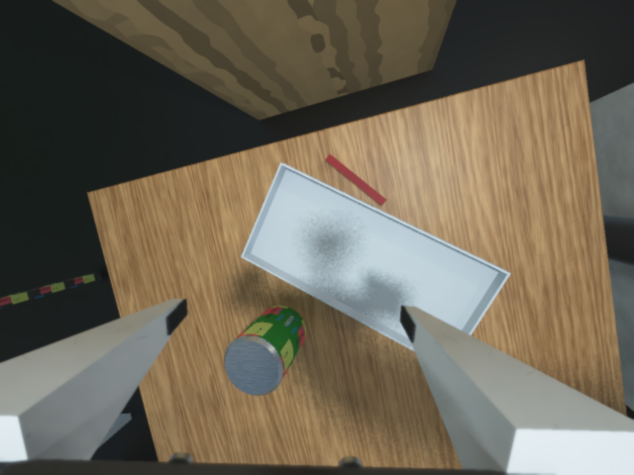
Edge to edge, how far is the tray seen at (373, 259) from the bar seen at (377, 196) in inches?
0.2 in

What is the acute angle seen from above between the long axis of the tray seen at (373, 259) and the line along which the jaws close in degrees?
23 deg

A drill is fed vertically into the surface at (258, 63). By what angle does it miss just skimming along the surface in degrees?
0 deg

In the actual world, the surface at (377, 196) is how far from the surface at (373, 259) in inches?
3.3 in

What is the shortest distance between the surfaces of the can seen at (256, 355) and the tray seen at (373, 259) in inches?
1.6 in

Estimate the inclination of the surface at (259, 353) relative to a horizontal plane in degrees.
0 deg

